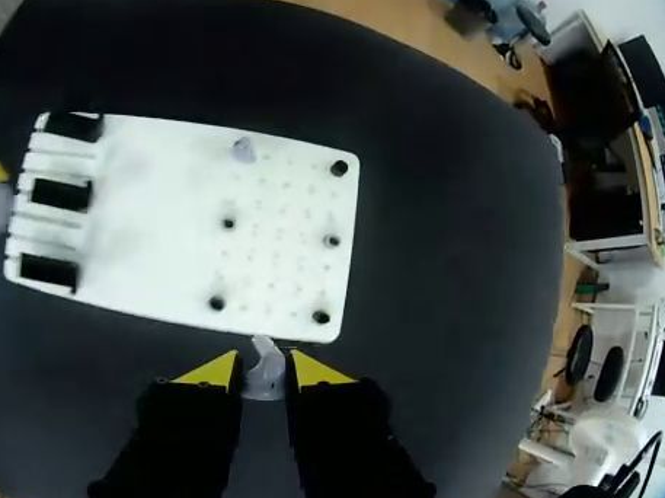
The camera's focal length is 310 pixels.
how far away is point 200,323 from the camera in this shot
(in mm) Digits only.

211

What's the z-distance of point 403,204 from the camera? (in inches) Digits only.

11.1

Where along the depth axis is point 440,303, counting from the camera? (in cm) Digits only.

29.0

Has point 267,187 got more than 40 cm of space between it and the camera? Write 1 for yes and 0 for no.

0

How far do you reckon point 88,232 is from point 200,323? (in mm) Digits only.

116

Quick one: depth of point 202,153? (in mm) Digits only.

217

